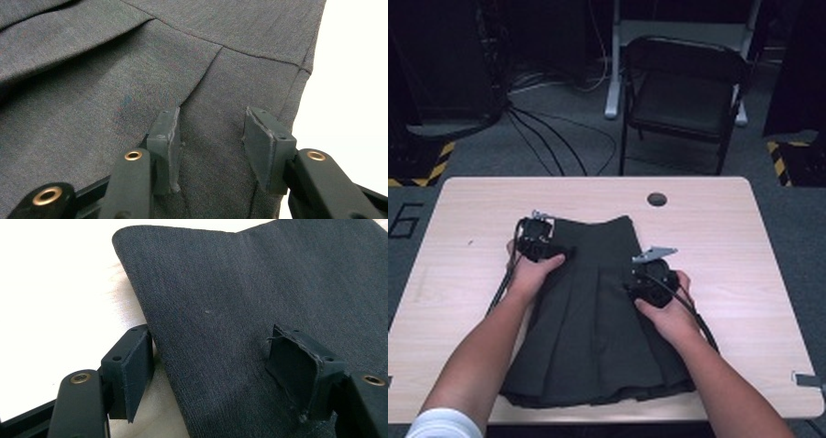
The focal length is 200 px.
what is distance of the fabric at pixel (231,310) to the camera
A. 4.2 inches
B. 6.5 inches
A
Find the distance between the spot at (17,327) and the camera.
A. 4.1 inches
B. 1.9 inches
A
Could you tell me how far apart the fabric at pixel (231,310) and the spot at (17,327) really are?
A. 3.0 inches
B. 6.3 inches
C. 4.4 inches
C
